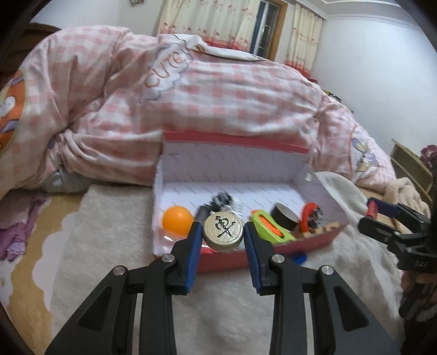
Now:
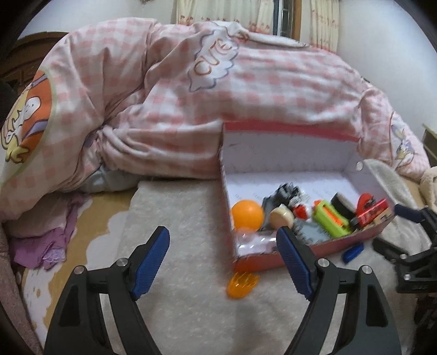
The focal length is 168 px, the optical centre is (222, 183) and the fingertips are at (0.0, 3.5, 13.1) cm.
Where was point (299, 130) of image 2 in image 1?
[239, 141]
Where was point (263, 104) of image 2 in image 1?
[203, 115]
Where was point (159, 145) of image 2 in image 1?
[107, 151]
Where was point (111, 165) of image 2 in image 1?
[69, 167]
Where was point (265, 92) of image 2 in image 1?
[206, 104]
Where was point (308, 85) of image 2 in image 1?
[253, 96]
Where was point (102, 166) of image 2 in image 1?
[61, 168]
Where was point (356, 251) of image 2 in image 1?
[299, 260]
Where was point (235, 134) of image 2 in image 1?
[174, 144]
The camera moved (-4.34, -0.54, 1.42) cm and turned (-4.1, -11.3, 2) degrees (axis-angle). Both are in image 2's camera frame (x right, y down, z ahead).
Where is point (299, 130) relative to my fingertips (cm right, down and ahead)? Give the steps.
In image 1: (239, 141)
Lens distortion: too large to triangulate
Estimated depth ≈ 22.9 cm
Right of the camera ≈ 11.9 cm
Down from the camera ≈ -8.1 cm
From the fingertips = (right, down, depth) - fingertips = (11.9, -8.1, 22.9) - (0.0, 3.5, 13.1) = (11.9, -11.6, 9.8) cm
Between the fingers? no
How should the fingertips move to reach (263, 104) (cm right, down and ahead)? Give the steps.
In image 1: (203, 115)
Lens distortion: too large to triangulate
Estimated depth ≈ 20.3 cm
Right of the camera ≈ 5.6 cm
Down from the camera ≈ -10.6 cm
From the fingertips = (right, down, depth) - fingertips = (5.6, -10.6, 20.3) - (0.0, 3.5, 13.1) = (5.6, -14.1, 7.2) cm
Between the fingers? no
